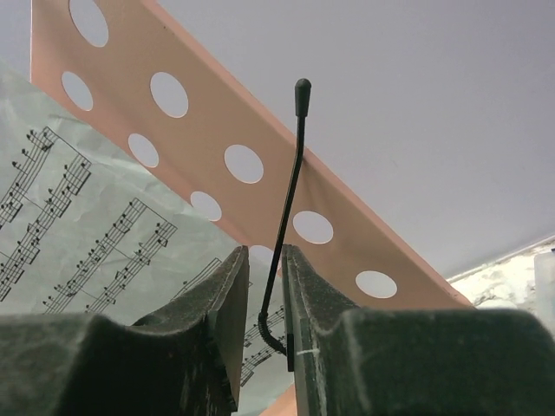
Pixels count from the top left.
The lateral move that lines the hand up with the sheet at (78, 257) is 109 millimeters to the left.
